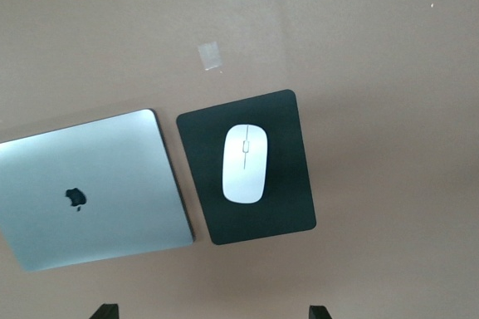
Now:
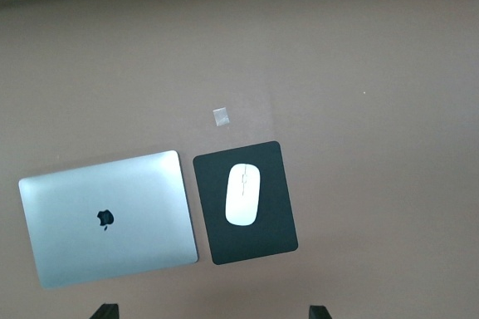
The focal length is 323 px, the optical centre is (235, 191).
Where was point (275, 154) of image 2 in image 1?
[288, 108]
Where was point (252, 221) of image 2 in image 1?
[258, 198]
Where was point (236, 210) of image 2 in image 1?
[236, 187]
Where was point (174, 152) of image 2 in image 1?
[150, 112]
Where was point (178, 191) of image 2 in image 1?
[160, 164]
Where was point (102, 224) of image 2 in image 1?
[74, 205]
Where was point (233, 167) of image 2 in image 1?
[231, 129]
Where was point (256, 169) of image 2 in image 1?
[262, 131]
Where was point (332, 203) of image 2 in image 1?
[364, 173]
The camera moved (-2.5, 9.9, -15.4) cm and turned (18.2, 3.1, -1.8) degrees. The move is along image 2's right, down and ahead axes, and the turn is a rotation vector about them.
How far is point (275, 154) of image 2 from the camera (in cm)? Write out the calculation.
In image 1: (288, 108)
Lens distortion: small
Without the rotation = (288, 108) rotated by (-18.2, -3.1, 1.8) degrees = (270, 214)
Disparity in y = 214 - 154 = 60 px
Pixels from centre = 214 - 191 = 23 px
Depth = (focal length × move down - pixels from centre × move ahead) / disparity = (323 × 9.9 - 23 × (-15.4)) / 60 = (3197.7 - (-354.2)) / 60 = 3551.9 / 60 = 59.2 cm
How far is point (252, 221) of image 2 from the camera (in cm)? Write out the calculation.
In image 1: (258, 198)
Lens distortion: small
Without the rotation = (258, 198) rotated by (-18.2, -3.1, 1.8) degrees = (239, 305)
Disparity in y = 305 - 221 = 84 px
Pixels from centre = 305 - 191 = 114 px
Depth = (focal length × move down - pixels from centre × move ahead) / disparity = (323 × 9.9 - 114 × (-15.4)) / 84 = (3197.7 - (-1755.6)) / 84 = 4953.3 / 84 = 59.0 cm
